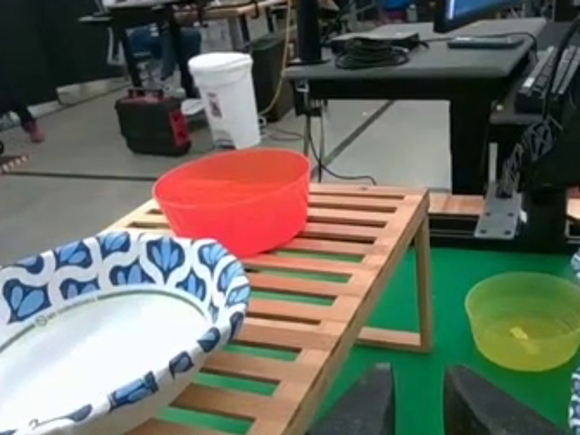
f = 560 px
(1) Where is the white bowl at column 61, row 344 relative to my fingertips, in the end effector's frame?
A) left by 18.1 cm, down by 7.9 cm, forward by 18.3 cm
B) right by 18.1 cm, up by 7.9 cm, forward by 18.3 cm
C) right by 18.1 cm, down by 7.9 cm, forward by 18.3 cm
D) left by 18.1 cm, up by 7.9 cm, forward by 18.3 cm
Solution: A
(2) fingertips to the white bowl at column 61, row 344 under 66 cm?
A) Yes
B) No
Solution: A
